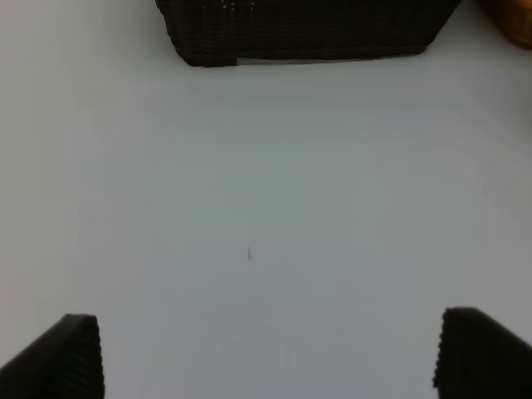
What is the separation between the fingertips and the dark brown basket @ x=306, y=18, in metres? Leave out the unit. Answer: 0.42
